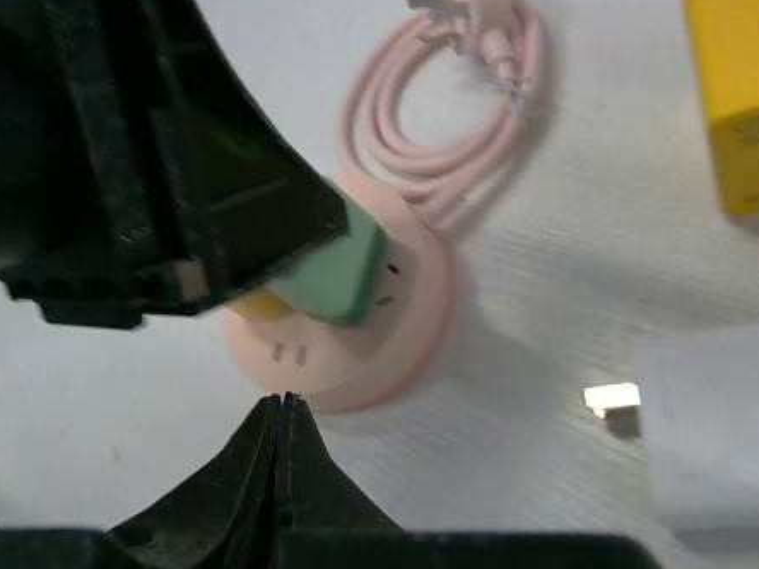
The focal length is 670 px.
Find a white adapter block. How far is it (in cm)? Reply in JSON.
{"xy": [739, 400], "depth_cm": 17.8}
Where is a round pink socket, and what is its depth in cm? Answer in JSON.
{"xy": [339, 366], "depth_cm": 26.1}
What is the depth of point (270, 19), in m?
0.410
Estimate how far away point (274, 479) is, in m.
0.099
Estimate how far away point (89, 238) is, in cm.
15.6
